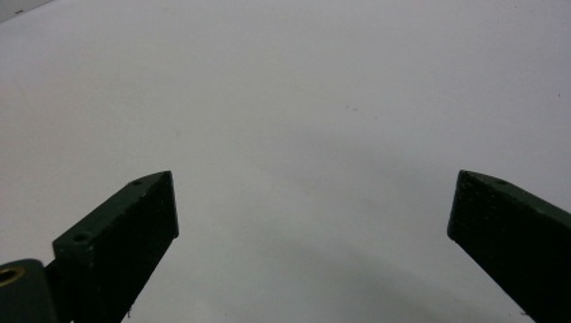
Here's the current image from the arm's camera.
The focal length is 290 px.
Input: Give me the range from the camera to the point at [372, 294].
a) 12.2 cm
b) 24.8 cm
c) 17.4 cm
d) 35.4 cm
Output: a
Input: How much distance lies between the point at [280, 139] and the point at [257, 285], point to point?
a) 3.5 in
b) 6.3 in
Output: a
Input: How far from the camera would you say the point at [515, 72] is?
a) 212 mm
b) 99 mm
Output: a
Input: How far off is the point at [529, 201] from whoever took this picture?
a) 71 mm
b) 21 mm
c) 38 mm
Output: a
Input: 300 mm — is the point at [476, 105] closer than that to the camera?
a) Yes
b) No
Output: a
